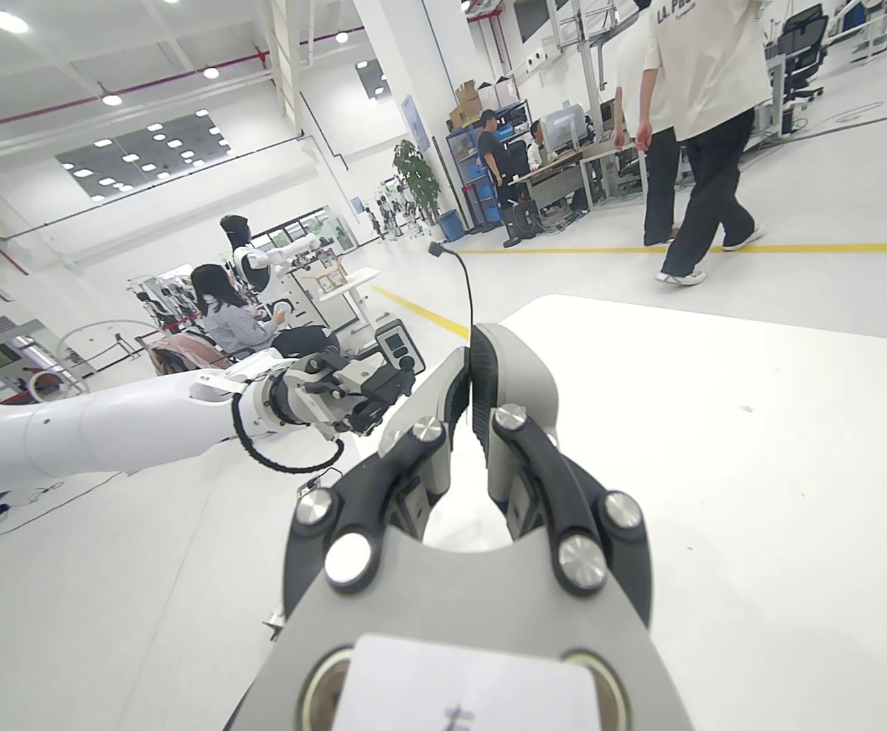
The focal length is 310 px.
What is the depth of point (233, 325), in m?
1.94
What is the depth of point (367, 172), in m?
5.93
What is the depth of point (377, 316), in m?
3.70
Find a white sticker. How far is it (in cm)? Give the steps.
Location: (457, 693)
Opposite edges: (344, 682), (595, 682)
Span in pixels = 595 - 344 = 251 px
Physical span ≈ 3.6 cm
Depth = focal length · physical span / span in pixels = 310 · 3.6 / 251 = 4.4 cm
